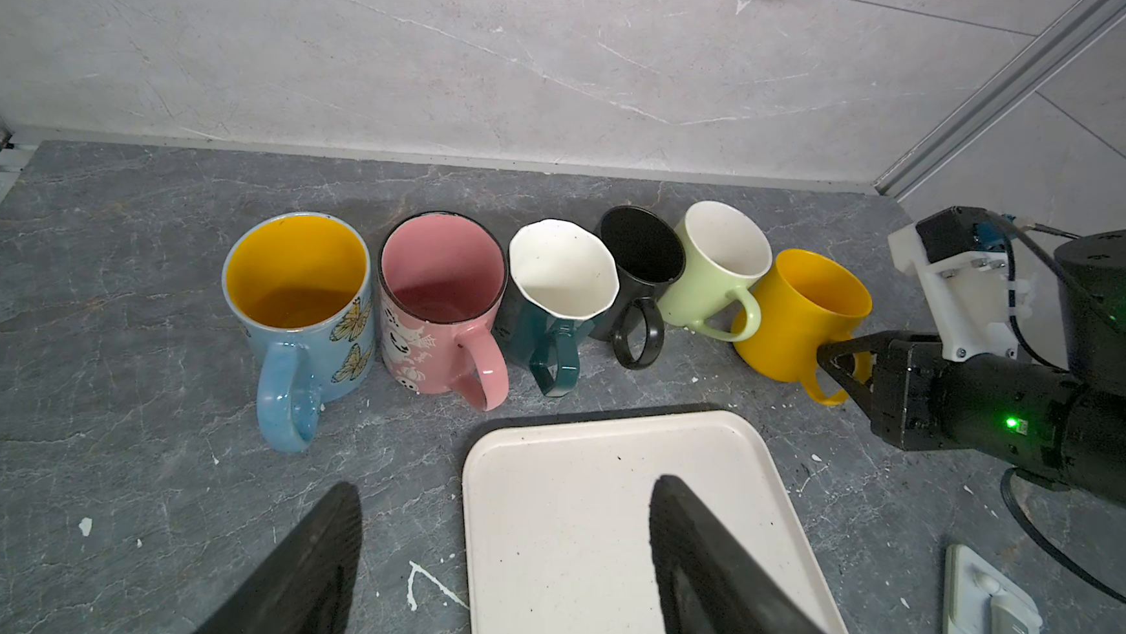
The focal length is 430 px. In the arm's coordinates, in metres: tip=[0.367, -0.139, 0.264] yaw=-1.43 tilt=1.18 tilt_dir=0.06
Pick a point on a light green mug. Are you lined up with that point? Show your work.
Light green mug: at (703, 290)
Spot straight below the gripper: (425, 607)
Gap right in the image ≈ 0.218 m
Gap up in the image ≈ 0.210 m
Image right, in the arm's axes = (cos(yaw), sin(yaw)) = (cos(-1.43), sin(-1.43)) = (0.140, -0.990)
Image up, in the arm's axes = (-sin(yaw), cos(yaw)) = (0.990, 0.140)
Move = gap right * image right + gap up * image up = 0.218 * (0.140, -0.990) + 0.210 * (0.990, 0.140) = (0.238, -0.186) m
Goal = tip + move = (0.367, -0.139) + (0.238, -0.186) = (0.605, -0.325) m
Distance to move = sqrt(0.238^2 + (-0.186)^2) = 0.302 m
Lined up (within 0.02 m)? 0.302 >= 0.02, so no
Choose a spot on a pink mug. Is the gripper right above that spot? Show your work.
Pink mug: at (440, 261)
Spot straight below the gripper: (425, 607)
Gap right in the image ≈ -0.017 m (measured parallel to the ground, though from here the point appears right of the landing spot)
Gap up in the image ≈ 0.196 m
Image right, in the arm's axes = (cos(yaw), sin(yaw)) = (cos(-1.43), sin(-1.43)) = (0.140, -0.990)
Image up, in the arm's axes = (-sin(yaw), cos(yaw)) = (0.990, 0.140)
Move = gap right * image right + gap up * image up = -0.017 * (0.140, -0.990) + 0.196 * (0.990, 0.140) = (0.192, 0.044) m
Goal = tip + move = (0.367, -0.139) + (0.192, 0.044) = (0.559, -0.095) m
Distance to move = sqrt(0.192^2 + 0.044^2) = 0.197 m
Lined up (within 0.02 m)? 0.197 >= 0.02, so no
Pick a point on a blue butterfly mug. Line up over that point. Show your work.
Blue butterfly mug: at (298, 274)
Spot straight below the gripper: (425, 607)
Gap right in the image ≈ -0.118 m
Gap up in the image ≈ 0.178 m
Image right, in the arm's axes = (cos(yaw), sin(yaw)) = (cos(-1.43), sin(-1.43)) = (0.140, -0.990)
Image up, in the arm's axes = (-sin(yaw), cos(yaw)) = (0.990, 0.140)
Move = gap right * image right + gap up * image up = -0.118 * (0.140, -0.990) + 0.178 * (0.990, 0.140) = (0.160, 0.142) m
Goal = tip + move = (0.367, -0.139) + (0.160, 0.142) = (0.527, 0.003) m
Distance to move = sqrt(0.160^2 + 0.142^2) = 0.214 m
Lined up before moving (within 0.02 m)? 0.214 >= 0.02, so no
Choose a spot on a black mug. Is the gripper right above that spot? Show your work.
Black mug: at (643, 242)
Spot straight below the gripper: (425, 607)
Gap right in the image ≈ 0.168 m
Gap up in the image ≈ 0.253 m
Image right, in the arm's axes = (cos(yaw), sin(yaw)) = (cos(-1.43), sin(-1.43)) = (0.140, -0.990)
Image up, in the arm's axes = (-sin(yaw), cos(yaw)) = (0.990, 0.140)
Move = gap right * image right + gap up * image up = 0.168 * (0.140, -0.990) + 0.253 * (0.990, 0.140) = (0.274, -0.131) m
Goal = tip + move = (0.367, -0.139) + (0.274, -0.131) = (0.641, -0.270) m
Distance to move = sqrt(0.274^2 + (-0.131)^2) = 0.304 m
Lined up (within 0.02 m)? 0.304 >= 0.02, so no
